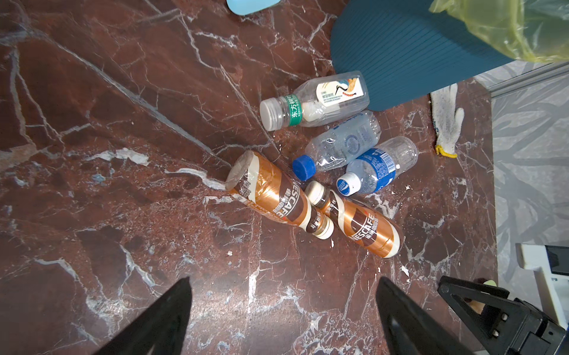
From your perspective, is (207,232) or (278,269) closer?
(207,232)

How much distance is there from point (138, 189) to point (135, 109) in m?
0.087

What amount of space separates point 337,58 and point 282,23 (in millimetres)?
109

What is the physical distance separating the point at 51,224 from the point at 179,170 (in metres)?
0.121

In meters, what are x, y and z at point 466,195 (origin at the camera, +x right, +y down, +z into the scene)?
(0.485, 0.046, 0.528)

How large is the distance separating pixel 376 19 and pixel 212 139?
0.274m

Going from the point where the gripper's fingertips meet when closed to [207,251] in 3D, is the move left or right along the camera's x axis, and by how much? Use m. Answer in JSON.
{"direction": "left", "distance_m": 0.093}

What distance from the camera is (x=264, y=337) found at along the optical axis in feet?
0.873

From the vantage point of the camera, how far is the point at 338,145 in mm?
285

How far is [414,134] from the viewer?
17.96 inches

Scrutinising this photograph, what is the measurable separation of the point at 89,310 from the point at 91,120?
0.181 meters

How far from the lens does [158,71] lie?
24.5 centimetres

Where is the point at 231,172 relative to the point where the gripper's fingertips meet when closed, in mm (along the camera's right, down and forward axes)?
(-63, -56, 150)

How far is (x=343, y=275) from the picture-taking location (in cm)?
33.2

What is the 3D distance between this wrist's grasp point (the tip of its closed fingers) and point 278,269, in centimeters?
20.4

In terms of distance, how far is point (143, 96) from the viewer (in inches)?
9.30

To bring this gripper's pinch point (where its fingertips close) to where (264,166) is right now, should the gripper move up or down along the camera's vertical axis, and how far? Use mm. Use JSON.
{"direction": "up", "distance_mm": 62}

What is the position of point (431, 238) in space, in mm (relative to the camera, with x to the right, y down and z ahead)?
(328, 128, 443)

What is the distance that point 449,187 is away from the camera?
49.7 cm

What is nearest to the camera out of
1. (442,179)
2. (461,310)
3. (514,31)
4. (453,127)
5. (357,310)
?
(514,31)

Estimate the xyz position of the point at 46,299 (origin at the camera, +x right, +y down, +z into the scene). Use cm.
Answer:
(-22.1, 10.7, 18.6)

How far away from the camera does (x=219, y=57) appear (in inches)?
11.02

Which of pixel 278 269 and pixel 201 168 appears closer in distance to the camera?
pixel 201 168

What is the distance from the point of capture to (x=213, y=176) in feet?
0.853

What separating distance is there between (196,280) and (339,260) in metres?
0.218

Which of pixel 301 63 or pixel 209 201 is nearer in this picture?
pixel 209 201

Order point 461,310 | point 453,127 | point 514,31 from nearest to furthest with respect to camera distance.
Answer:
point 514,31 → point 461,310 → point 453,127
